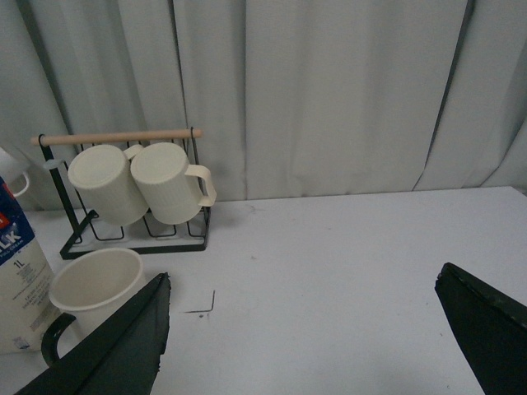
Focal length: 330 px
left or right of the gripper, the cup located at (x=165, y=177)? Looks like left.
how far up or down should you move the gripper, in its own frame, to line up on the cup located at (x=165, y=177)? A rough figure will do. The gripper should go 4 in down.
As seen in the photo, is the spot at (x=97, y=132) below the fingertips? No.
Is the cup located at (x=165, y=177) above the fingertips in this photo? Yes.
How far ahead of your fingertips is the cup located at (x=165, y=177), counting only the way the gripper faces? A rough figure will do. I'd say 12 in.
